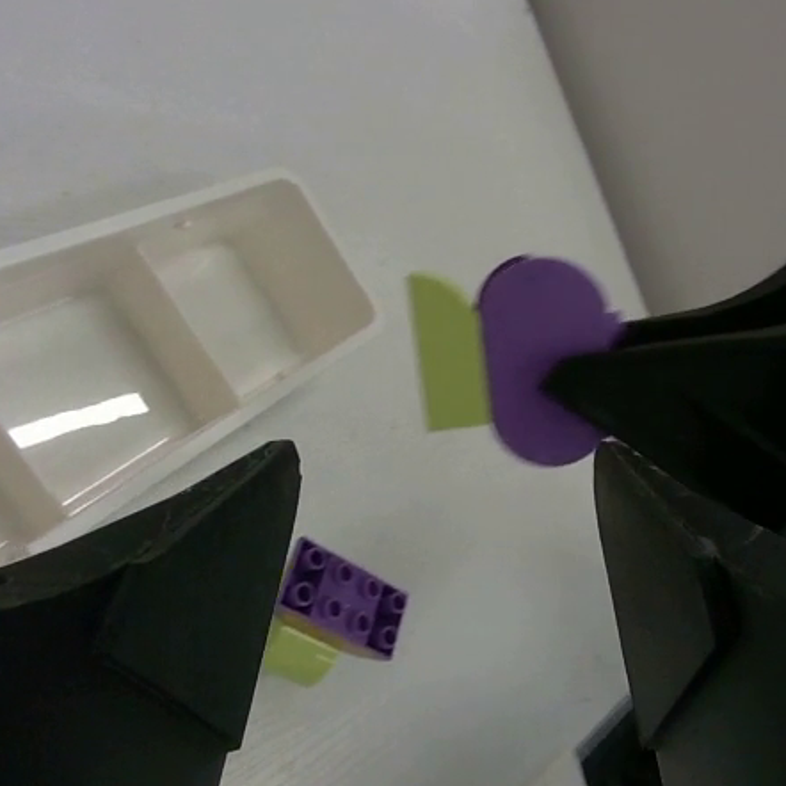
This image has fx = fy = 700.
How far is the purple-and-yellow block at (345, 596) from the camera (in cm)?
29.4
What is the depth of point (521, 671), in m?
0.442
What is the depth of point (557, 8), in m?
0.822
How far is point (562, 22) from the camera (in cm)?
81.9
